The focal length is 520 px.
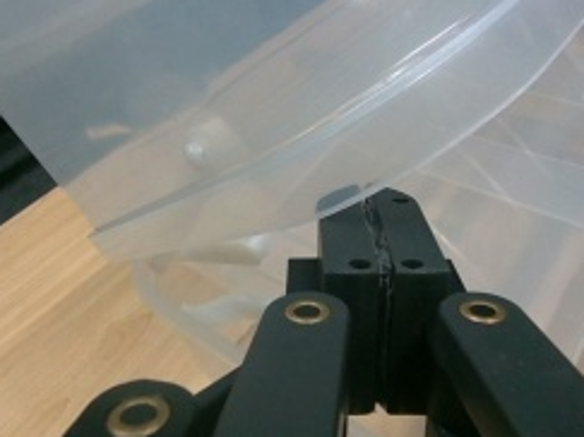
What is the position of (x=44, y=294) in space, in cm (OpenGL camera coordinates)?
(-16.8, -5.2, -36.3)

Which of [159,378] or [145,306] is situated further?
[145,306]

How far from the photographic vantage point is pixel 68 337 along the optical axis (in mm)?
330

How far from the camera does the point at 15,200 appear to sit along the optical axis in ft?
5.354

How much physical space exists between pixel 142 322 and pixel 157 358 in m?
0.031

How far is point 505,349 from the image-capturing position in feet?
0.214

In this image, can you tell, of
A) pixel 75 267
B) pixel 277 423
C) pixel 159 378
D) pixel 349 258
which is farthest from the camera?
pixel 75 267

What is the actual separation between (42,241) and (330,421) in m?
0.399

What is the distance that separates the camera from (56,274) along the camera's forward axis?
0.374 metres

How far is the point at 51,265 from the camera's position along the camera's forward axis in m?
0.383

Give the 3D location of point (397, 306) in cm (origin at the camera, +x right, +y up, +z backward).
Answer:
(1.7, -1.4, -8.5)

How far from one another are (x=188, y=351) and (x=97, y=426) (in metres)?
0.256

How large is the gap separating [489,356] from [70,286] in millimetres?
348

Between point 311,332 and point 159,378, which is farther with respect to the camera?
point 159,378

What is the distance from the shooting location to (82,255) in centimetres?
38.4

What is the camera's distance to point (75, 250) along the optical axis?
1.278 feet

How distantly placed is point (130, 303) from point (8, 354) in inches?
3.09

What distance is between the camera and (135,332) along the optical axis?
32.3 centimetres

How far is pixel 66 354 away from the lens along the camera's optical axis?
321 mm

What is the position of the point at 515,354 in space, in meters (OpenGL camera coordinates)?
(0.029, -0.017, -0.064)

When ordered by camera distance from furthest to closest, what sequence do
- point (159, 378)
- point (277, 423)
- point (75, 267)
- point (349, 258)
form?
point (75, 267) → point (159, 378) → point (349, 258) → point (277, 423)

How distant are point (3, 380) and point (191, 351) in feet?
0.376
